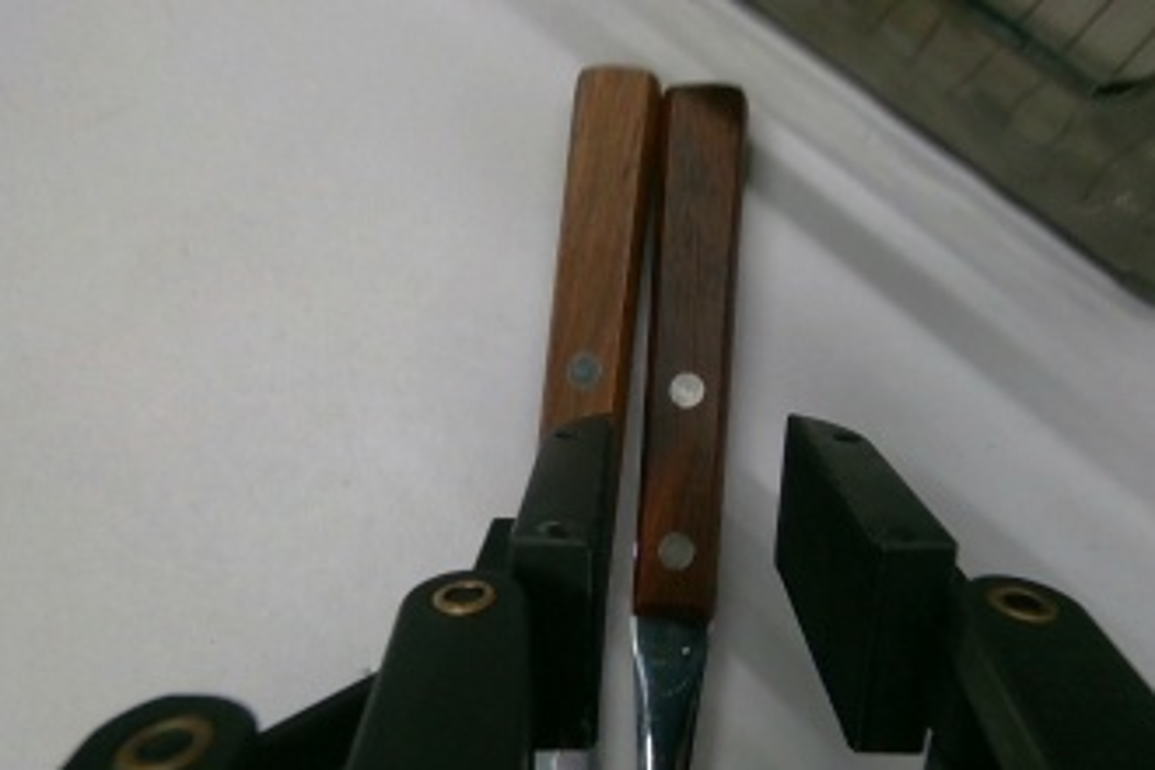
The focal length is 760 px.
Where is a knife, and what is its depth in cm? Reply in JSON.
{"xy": [701, 124], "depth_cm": 12.8}
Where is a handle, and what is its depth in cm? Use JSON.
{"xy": [614, 113], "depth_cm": 13.0}
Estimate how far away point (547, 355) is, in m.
0.130
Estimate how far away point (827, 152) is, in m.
0.146
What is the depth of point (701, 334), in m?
0.118
